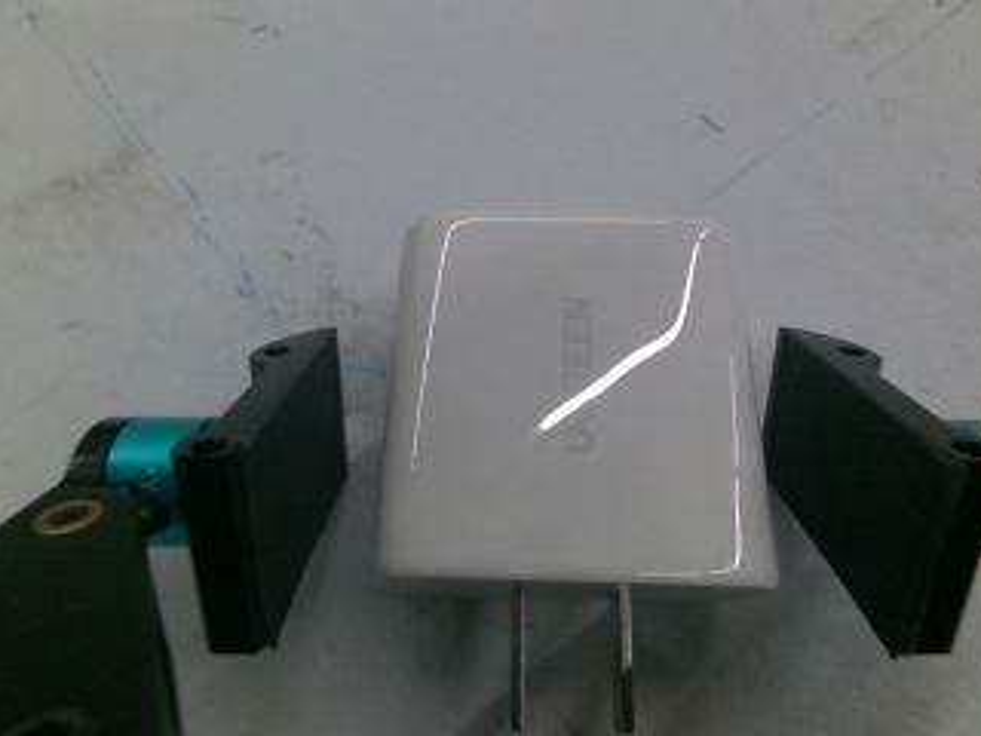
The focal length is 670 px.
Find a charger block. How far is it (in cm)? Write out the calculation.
Location: (574, 476)
Edges: (390, 404), (755, 404)
Apparent span = 755 - 390 = 365 px
Physical span ~ 4.3 cm
Distance from the camera = focal length * physical span / apparent span = 670 * 4.3 / 365 = 7.9 cm
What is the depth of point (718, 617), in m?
0.097
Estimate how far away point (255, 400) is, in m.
0.075
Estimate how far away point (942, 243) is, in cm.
12.1
